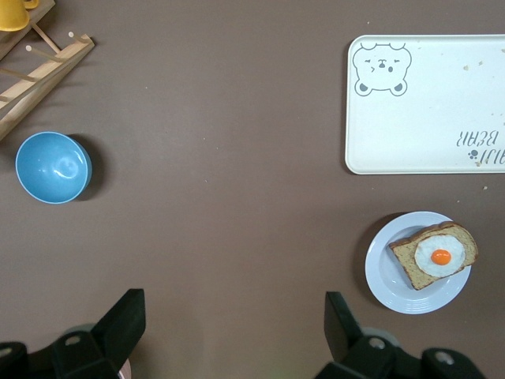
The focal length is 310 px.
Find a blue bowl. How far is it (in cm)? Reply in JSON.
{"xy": [53, 165], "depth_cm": 60.2}
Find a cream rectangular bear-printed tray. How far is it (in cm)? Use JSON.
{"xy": [427, 94], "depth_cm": 60.5}
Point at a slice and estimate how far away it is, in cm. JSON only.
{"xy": [404, 248], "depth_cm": 59.5}
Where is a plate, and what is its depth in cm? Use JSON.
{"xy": [388, 280], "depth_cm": 64.0}
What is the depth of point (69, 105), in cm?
59.8
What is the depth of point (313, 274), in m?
0.653
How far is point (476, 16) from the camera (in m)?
0.587
